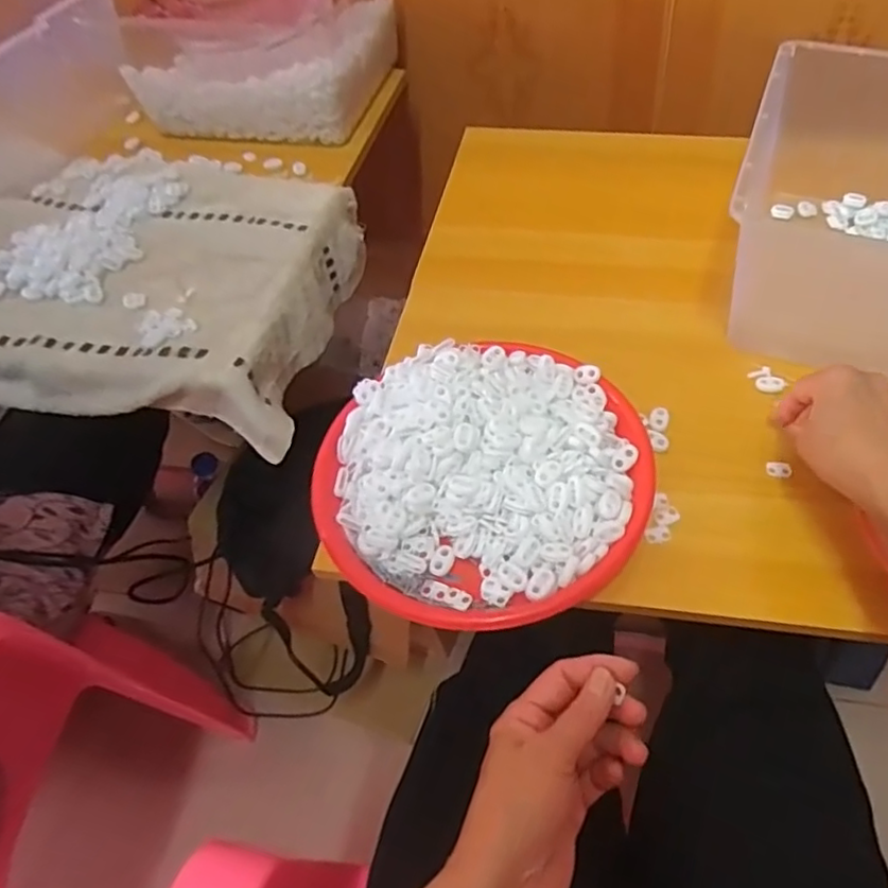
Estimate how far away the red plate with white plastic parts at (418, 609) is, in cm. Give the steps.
Edges: (310, 485), (657, 485)
True size: about 25.7 cm
Size in pixels = 657 - 310 = 347 px
Focal length: about 660 px
Distance = focal length * true size / size in pixels = 660 * 25.7 / 347 = 48.9 cm
